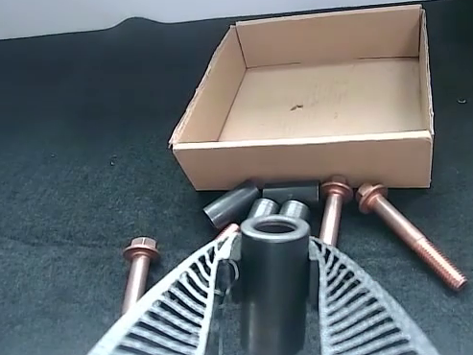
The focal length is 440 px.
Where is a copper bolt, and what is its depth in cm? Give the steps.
Pixel: (371, 196)
Endpoints: (360, 187), (461, 288)
Size in pixels = sqrt((461 - 360)**2 + (288 - 187)**2) = 143 px
Actual size ~ 7.7 cm
Depth = focal length * actual size / size in pixels = 440 * 7.7 / 143 = 23.7 cm
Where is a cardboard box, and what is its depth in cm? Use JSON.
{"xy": [319, 95], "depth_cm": 35.4}
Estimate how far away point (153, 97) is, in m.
0.423
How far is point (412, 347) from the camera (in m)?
0.087
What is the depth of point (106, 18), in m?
0.541
